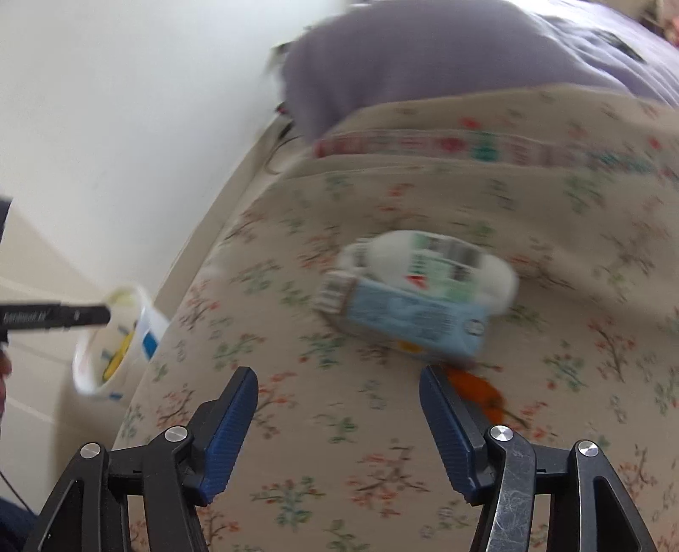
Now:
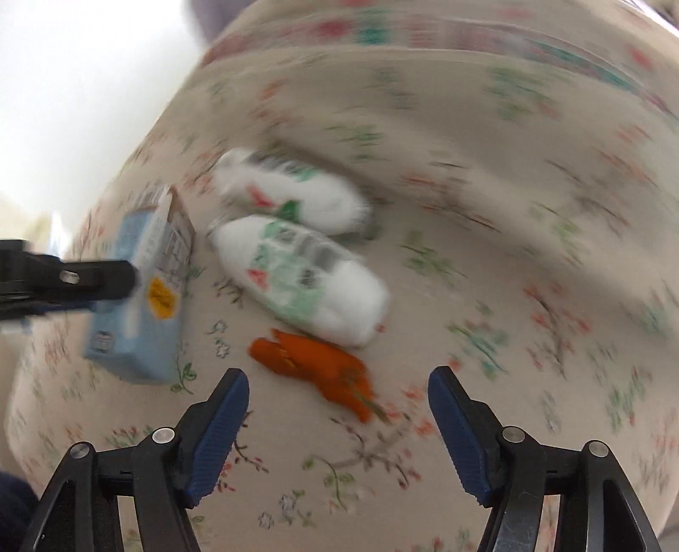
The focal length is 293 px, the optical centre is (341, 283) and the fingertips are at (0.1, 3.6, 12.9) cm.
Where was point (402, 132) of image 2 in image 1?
[510, 226]
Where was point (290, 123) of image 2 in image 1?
[418, 218]
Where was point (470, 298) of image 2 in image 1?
[554, 337]
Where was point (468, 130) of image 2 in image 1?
[552, 222]
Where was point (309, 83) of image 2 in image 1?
[436, 187]
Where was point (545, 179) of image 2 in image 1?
[601, 248]
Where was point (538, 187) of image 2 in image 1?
[597, 254]
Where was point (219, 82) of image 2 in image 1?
[336, 176]
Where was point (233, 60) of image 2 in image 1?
[353, 159]
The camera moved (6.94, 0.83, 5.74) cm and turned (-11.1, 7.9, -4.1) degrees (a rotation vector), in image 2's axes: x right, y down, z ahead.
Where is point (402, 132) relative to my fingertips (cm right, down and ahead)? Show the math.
In image 1: (510, 226)
Lens distortion: too large to triangulate
Estimated depth ≈ 13.4 cm
Right of the camera ≈ 3.2 cm
Down from the camera ≈ -7.8 cm
From the fingertips = (right, down, depth) - fingertips = (3.2, -7.8, 13.4) - (0.1, 3.6, 12.9) = (3.1, -11.4, 0.5) cm
Would closing now pinch that exact spot? no
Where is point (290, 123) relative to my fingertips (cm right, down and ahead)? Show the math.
In image 1: (418, 218)
Lens distortion: too large to triangulate
Estimated depth ≈ 17.1 cm
Right of the camera ≈ -3.3 cm
Down from the camera ≈ -10.5 cm
From the fingertips = (right, down, depth) - fingertips = (-3.3, -10.5, 17.1) - (0.1, 3.6, 12.9) = (-3.4, -14.1, 4.2) cm
Would closing now pinch that exact spot? no
